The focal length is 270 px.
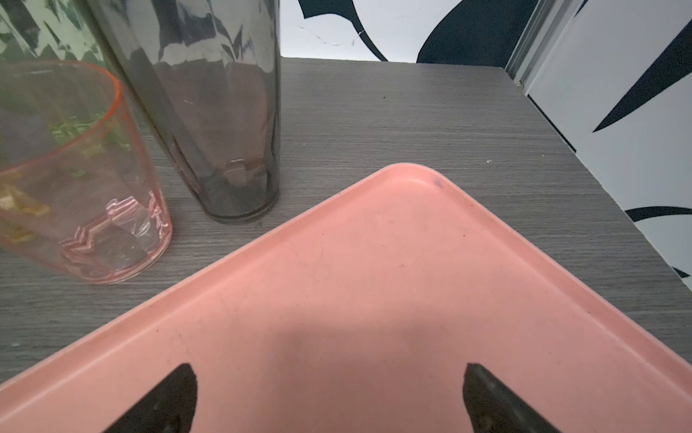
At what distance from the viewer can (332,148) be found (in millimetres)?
259

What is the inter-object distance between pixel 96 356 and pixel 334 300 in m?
0.129

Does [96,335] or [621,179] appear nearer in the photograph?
[96,335]

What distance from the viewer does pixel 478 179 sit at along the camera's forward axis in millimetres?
254

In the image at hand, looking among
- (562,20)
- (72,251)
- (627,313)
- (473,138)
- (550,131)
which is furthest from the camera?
(562,20)

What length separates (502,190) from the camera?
0.249 metres

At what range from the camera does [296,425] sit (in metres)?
0.128

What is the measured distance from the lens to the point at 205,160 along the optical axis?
0.495 feet

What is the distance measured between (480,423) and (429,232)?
0.134 m

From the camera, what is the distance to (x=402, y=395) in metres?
0.141

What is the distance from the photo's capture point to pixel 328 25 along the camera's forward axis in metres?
0.362

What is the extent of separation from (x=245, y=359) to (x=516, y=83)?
477 millimetres

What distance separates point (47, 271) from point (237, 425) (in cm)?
15.1

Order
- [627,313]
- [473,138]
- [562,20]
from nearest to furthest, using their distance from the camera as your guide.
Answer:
[627,313], [473,138], [562,20]

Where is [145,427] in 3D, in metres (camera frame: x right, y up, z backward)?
(-0.050, -0.050, -0.066)

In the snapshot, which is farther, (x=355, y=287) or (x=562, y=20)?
(x=562, y=20)

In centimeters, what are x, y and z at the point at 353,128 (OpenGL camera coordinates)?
(0.6, 8.4, -28.3)

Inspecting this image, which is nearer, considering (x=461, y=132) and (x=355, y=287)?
(x=355, y=287)

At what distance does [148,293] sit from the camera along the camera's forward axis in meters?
0.159

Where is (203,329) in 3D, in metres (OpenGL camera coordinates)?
(-0.080, -0.059, -0.150)

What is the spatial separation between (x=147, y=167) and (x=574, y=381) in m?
0.256

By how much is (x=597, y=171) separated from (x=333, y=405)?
0.378 metres

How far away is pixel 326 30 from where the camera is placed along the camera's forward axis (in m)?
0.365
